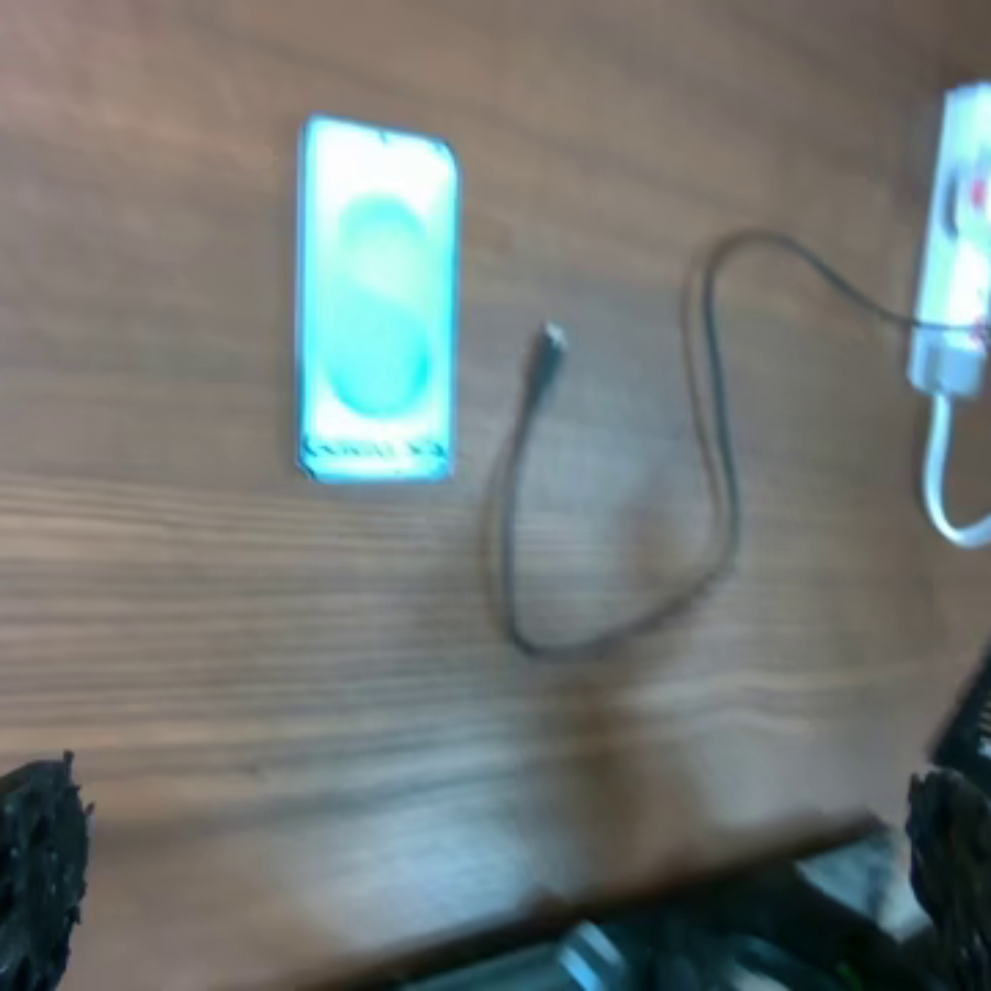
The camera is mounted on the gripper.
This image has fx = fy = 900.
<question>What's the span of the phone along its longest direction?</question>
<answer>Maybe 151 mm.</answer>
